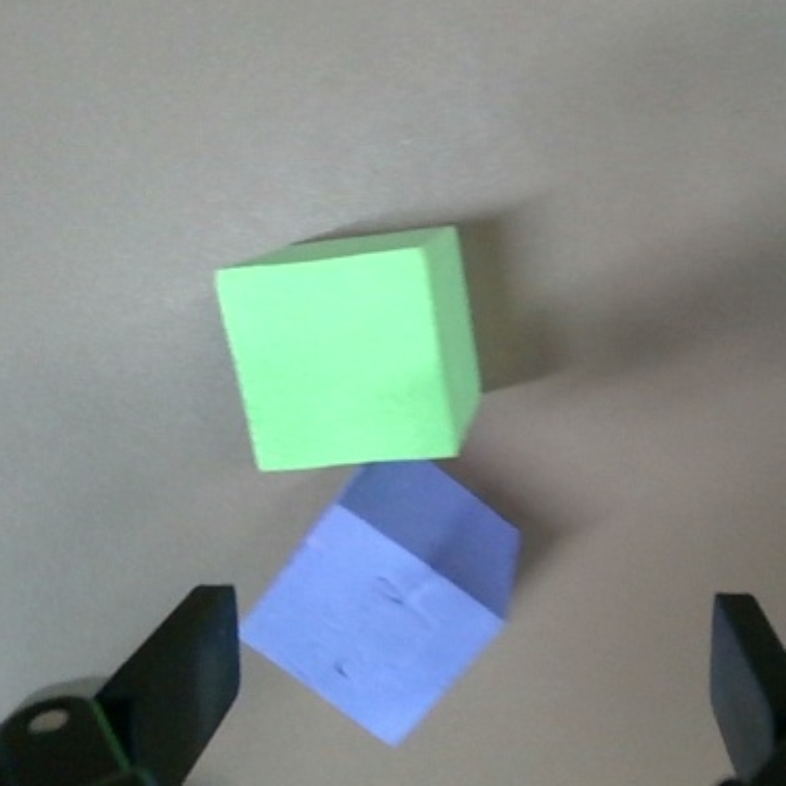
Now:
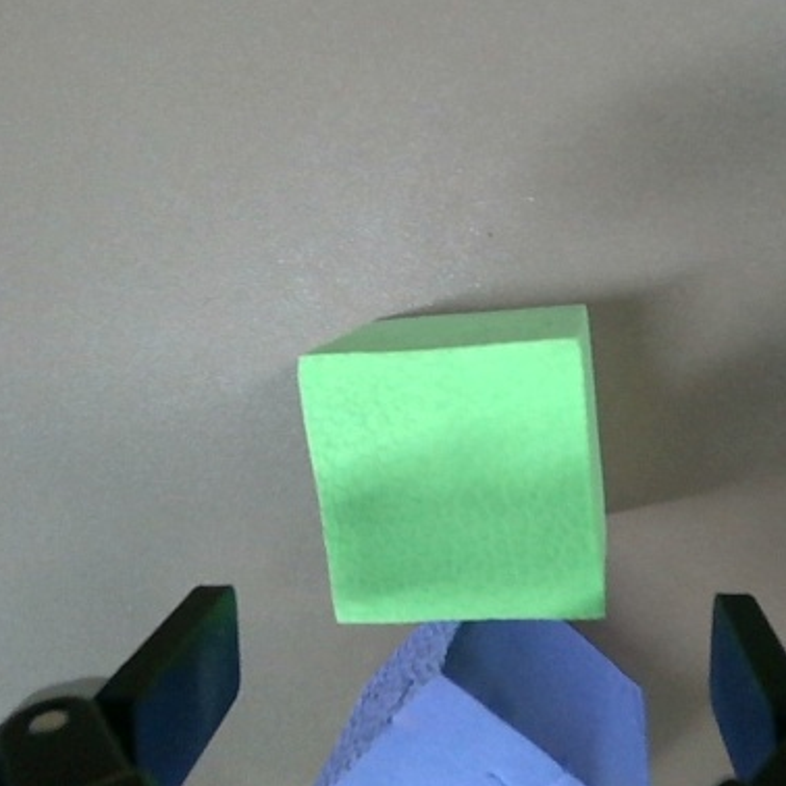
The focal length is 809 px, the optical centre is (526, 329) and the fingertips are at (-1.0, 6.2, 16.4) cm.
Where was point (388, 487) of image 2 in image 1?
[291, 366]
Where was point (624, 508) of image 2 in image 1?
[495, 388]
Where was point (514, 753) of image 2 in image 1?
[399, 562]
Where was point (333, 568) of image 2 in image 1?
[253, 431]
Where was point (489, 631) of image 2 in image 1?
[383, 479]
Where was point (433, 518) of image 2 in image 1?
[327, 388]
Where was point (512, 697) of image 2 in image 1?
[396, 522]
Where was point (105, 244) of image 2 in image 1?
[63, 191]
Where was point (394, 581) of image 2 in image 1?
[299, 437]
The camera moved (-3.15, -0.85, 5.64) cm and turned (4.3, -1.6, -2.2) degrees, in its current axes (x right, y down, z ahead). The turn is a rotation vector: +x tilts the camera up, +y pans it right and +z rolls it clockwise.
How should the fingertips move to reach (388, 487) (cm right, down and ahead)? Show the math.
Match in image 1: (291, 366)
Lens distortion: small
Without the rotation = (291, 366) rotated by (-4.3, 1.6, 2.2) degrees = (312, 418)
Shift in x = 312 - 388 = -76 px
Pixels from centre = 312 - 526 = -214 px
Depth = (focal length * move right - pixels from centre * move ahead) / shift = (809 * (-3.15) - (-214) * 5.64) / (-76) = (-2548.35 - (-1206.96)) / (-76) = -1341.39 / (-76) = 17.6 cm
Right of the camera = (x - centre x) * depth / focal length = (388 - 526) * 17.6 / 809 = -3.0 cm
Down from the camera = (y - centre y) * depth / focal length = (487 - 329) * 17.6 / 809 = 3.4 cm
From the fingertips = (right, down, depth) - fingertips = (-3.0, 3.4, 17.6) - (-1.0, 6.2, 16.4) = (-2.0, -2.8, 1.2) cm
Between the fingers? no
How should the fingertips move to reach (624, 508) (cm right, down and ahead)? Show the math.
Match in image 1: (495, 388)
Lens distortion: small
Without the rotation = (495, 388) rotated by (-4.3, 1.6, 2.2) degrees = (514, 449)
Shift in x = 514 - 624 = -110 px
Pixels from centre = 514 - 526 = -12 px
Depth = (focal length * move right - pixels from centre * move ahead) / shift = (809 * (-3.15) - (-12) * 5.64) / (-110) = (-2548.35 - (-67.68)) / (-110) = -2480.67 / (-110) = 22.6 cm
Right of the camera = (x - centre x) * depth / focal length = (624 - 526) * 22.6 / 809 = 2.7 cm
Down from the camera = (y - centre y) * depth / focal length = (508 - 329) * 22.6 / 809 = 5.0 cm
From the fingertips = (right, down, depth) - fingertips = (2.7, 5.0, 22.6) - (-1.0, 6.2, 16.4) = (3.7, -1.2, 6.2) cm
Between the fingers? no
